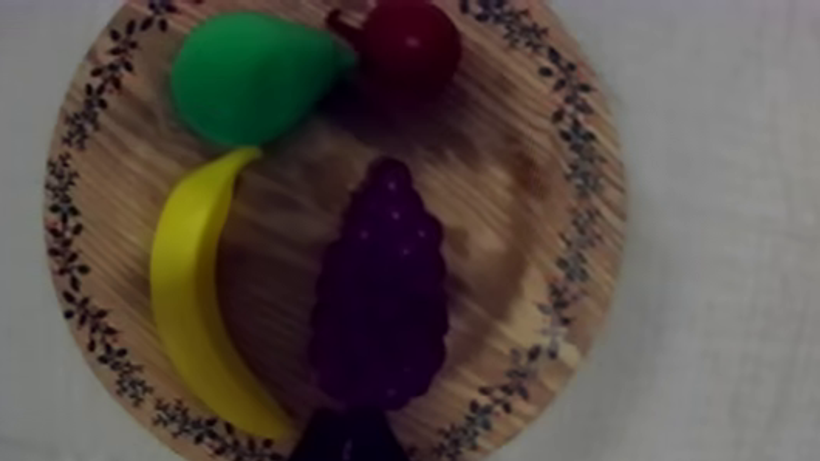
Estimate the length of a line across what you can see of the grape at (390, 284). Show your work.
True span ≈ 5.7 cm
Opposite edges: (318, 276), (446, 291)
Span in the image = √((446 - 318)² + (291 - 276)²) = 129 px
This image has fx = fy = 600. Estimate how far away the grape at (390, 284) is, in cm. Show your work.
Distance = focal length · true span / span in the image = 600 · 5.7 / 129 = 26.5 cm
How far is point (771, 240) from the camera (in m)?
0.286
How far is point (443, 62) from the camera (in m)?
0.249
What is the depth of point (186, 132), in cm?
29.3
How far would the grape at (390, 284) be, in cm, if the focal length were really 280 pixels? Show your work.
Distance = focal length · true span / span in the image = 280 · 5.7 / 129 = 12.4 cm
